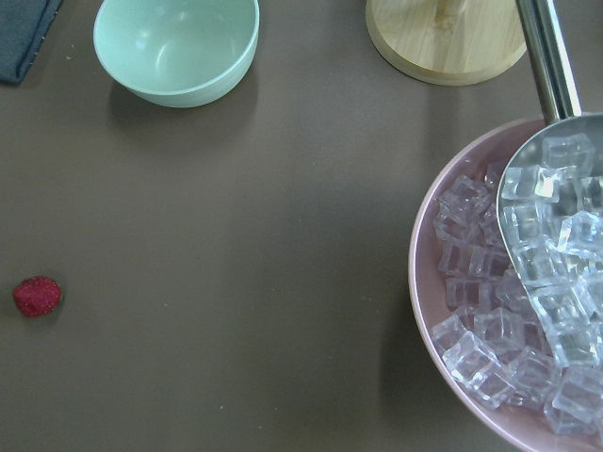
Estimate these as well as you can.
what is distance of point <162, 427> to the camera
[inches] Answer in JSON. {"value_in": 12.5}
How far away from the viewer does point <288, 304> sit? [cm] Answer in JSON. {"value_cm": 33.7}
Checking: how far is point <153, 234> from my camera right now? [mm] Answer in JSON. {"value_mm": 360}
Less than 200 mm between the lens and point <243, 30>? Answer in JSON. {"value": false}
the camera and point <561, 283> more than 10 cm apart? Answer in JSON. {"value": true}
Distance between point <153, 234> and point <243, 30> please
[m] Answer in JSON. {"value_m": 0.189}
